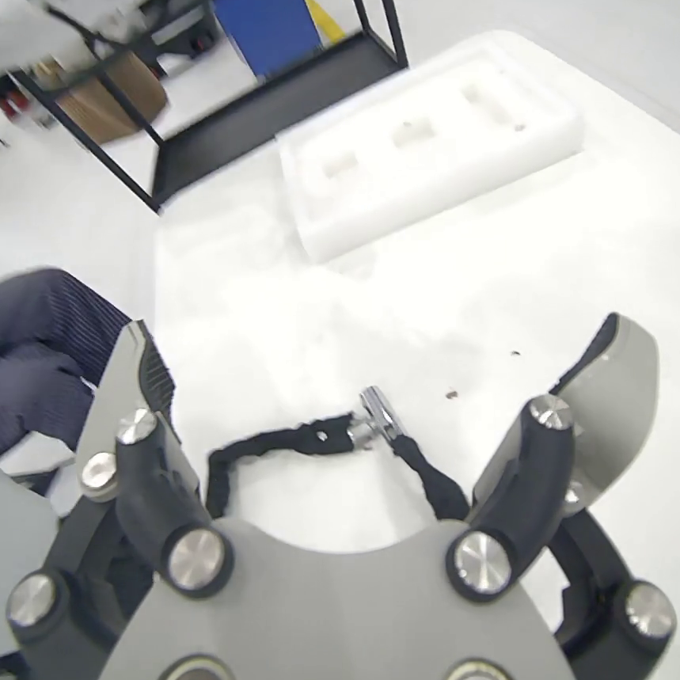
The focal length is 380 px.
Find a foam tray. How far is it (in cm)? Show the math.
Location: (429, 150)
Edge pixels: (287, 200), (553, 86)
Size in pixels = √((553 − 287)² + (200 − 86)²) = 289 px
Real size ≈ 30.5 cm
Depth = focal length × real size ÷ size in pixels = 380 × 30.5 ÷ 289 = 40.1 cm
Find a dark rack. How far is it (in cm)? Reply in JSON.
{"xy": [305, 70], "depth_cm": 107.9}
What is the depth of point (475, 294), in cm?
33.8
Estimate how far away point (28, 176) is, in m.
2.121
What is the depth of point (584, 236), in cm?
32.8
